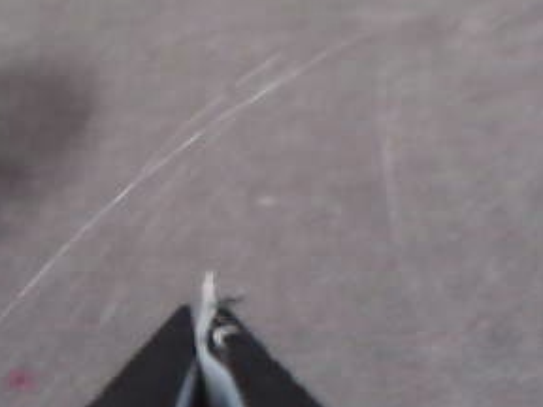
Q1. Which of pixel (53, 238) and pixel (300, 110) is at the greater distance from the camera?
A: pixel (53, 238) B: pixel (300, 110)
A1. B

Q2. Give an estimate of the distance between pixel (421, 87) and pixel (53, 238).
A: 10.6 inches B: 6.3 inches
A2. A

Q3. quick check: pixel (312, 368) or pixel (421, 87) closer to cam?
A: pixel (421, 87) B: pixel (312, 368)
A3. B

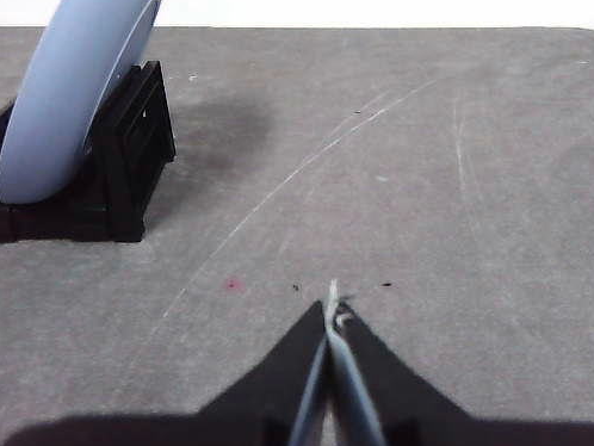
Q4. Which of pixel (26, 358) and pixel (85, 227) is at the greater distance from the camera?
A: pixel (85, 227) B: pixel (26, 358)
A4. A

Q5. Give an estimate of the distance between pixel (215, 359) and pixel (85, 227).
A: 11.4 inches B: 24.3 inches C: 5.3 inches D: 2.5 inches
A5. C

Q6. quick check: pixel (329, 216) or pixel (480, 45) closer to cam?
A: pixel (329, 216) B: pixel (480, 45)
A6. A

